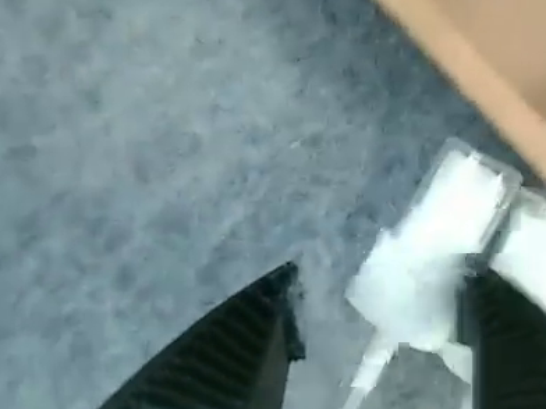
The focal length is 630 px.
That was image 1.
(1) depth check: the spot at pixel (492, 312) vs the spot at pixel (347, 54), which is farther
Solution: The spot at pixel (347, 54), I'd say.
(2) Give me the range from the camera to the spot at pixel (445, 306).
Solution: That's 129 millimetres.
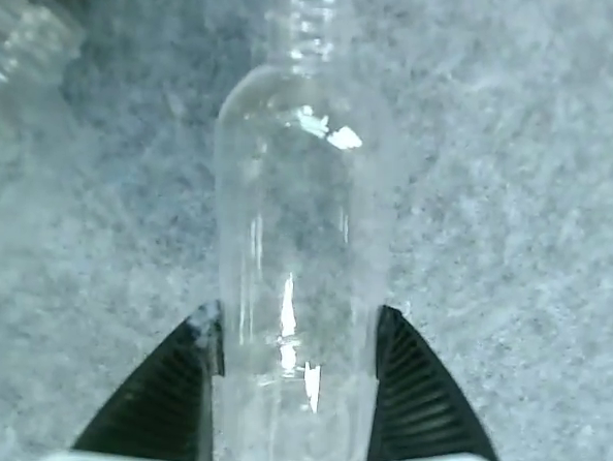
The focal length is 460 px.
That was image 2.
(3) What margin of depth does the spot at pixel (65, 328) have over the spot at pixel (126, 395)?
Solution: It's 50 millimetres deeper.
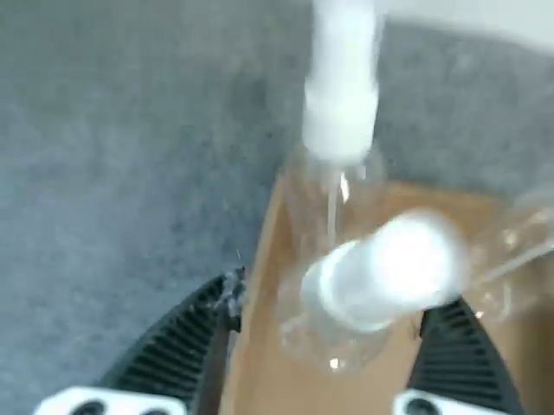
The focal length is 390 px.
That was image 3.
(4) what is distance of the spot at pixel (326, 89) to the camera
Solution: The camera is 105 millimetres from the spot at pixel (326, 89).
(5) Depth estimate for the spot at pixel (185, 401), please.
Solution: I'd say 79 millimetres.
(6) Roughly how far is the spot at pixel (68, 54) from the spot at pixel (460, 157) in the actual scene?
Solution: Close to 295 millimetres.
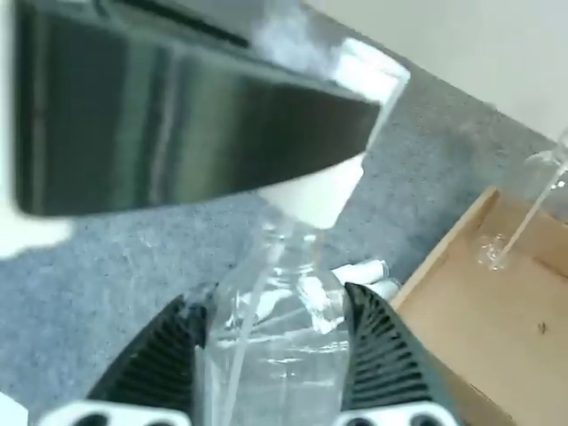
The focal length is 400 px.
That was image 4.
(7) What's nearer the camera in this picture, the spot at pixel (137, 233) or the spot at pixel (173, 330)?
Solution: The spot at pixel (173, 330).
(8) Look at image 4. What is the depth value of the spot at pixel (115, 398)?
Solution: Depth: 75 millimetres.
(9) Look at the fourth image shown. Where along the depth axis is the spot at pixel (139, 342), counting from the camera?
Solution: I'd estimate 88 millimetres.
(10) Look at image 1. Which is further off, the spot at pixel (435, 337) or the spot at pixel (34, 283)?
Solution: The spot at pixel (34, 283) is further.
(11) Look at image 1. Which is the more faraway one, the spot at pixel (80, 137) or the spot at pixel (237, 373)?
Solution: The spot at pixel (80, 137), it's more distant.
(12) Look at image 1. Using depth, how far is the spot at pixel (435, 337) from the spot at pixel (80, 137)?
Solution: Somewhere around 92 millimetres.
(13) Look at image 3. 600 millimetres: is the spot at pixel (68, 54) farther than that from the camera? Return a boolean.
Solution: false
